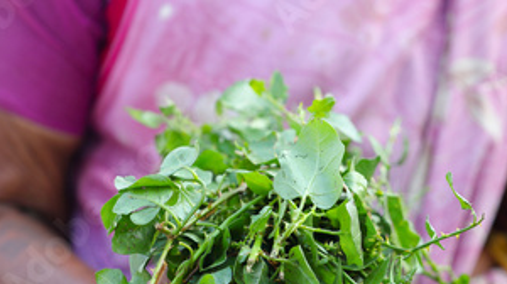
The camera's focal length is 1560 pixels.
Could you estimate how far the green leaf at pixel (x=311, y=166) is from the camera? Answer in a sentence.
=> From where the picture was taken, the green leaf at pixel (x=311, y=166) is about 1.06 m away.
Find the distance between pixel (x=120, y=31) and the camera. Answer in a sentence.
=> Seen from the camera, pixel (x=120, y=31) lies at a depth of 1.27 m.
Please report the distance between the lens and pixel (x=41, y=31). Answer in a sentence.
=> From where the picture was taken, pixel (x=41, y=31) is about 1.26 m away.
Pixel (x=90, y=212) is how far from the green leaf at pixel (x=311, y=166)? Answer in a sentence.
=> As the crow flies, the green leaf at pixel (x=311, y=166) to pixel (x=90, y=212) is 0.33 m.
